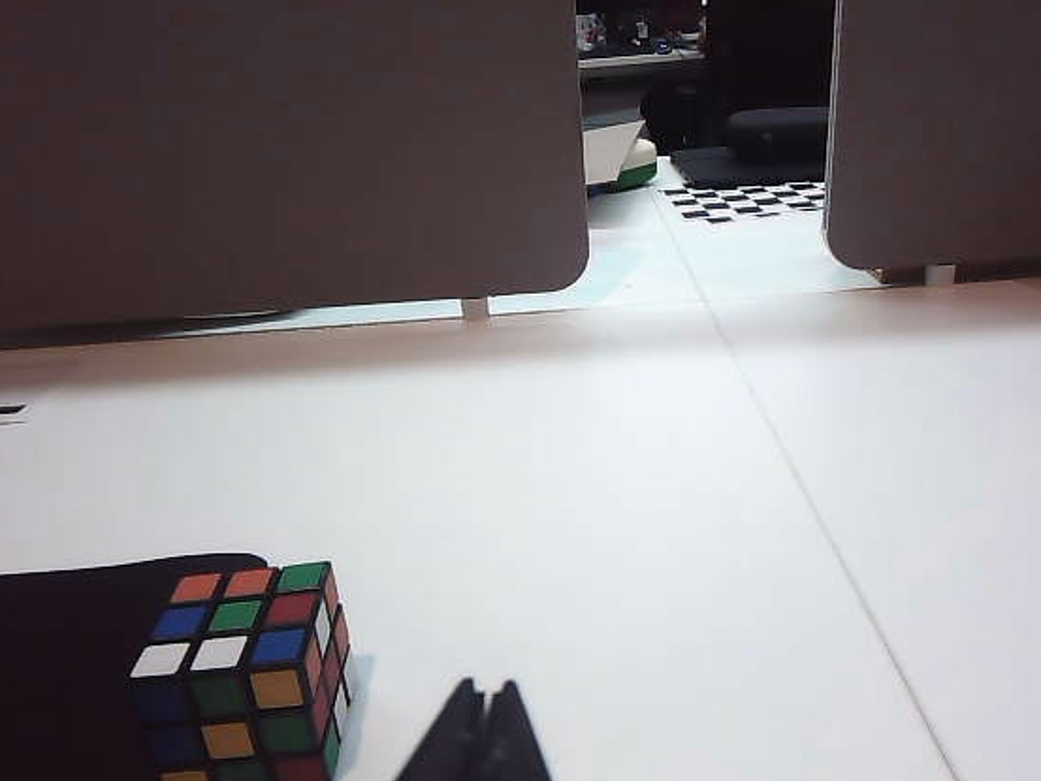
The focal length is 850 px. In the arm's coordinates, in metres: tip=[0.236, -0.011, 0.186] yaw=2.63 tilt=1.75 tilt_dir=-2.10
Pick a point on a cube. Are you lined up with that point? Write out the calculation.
Cube: pixel (245, 684)
Where the gripper would land, going straight down: below the image
Gap right in the image ≈ -0.107 m
Gap up in the image ≈ 0.146 m
Image right, in the arm's axes = (cos(yaw), sin(yaw)) = (cos(2.63), sin(2.63)) = (-0.872, 0.490)
Image up, in the arm's axes = (-sin(yaw), cos(yaw)) = (-0.490, -0.872)
Move = gap right × image right + gap up × image up = -0.107 × (-0.872, 0.490) + 0.146 × (-0.490, -0.872) = (0.022, -0.180) m
Goal = tip + move = (0.236, -0.011) + (0.022, -0.180) = (0.258, -0.191) m
Length of the move = √(0.022² + (-0.180)²) = 0.181 m
Lined up (within 0.02 m)? 0.181 ≥ 0.02, so no
